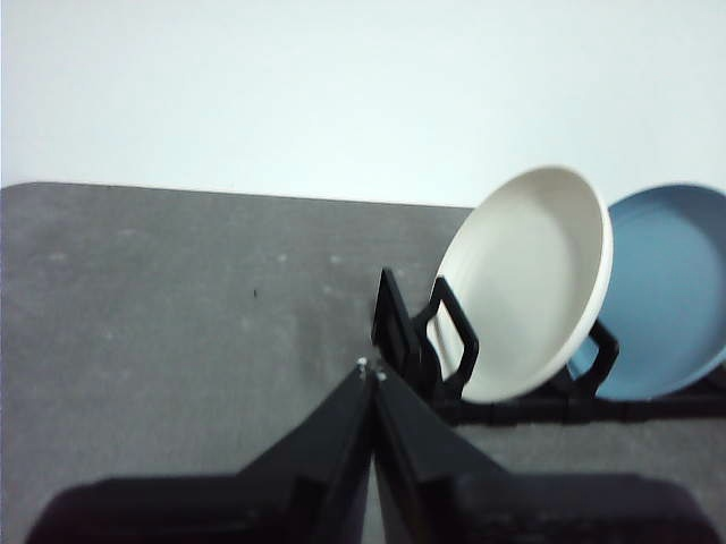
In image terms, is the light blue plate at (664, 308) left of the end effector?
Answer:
No.
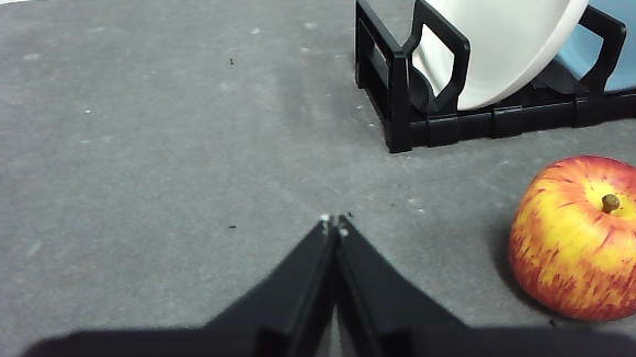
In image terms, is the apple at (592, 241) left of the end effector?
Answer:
No.
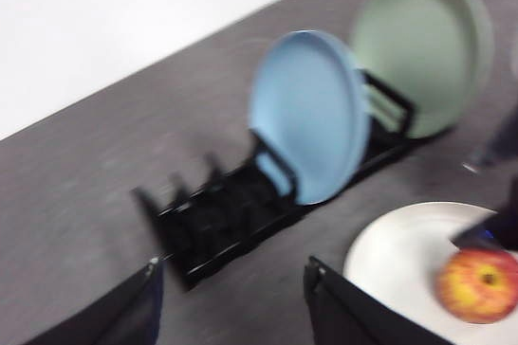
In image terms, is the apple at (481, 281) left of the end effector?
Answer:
No.
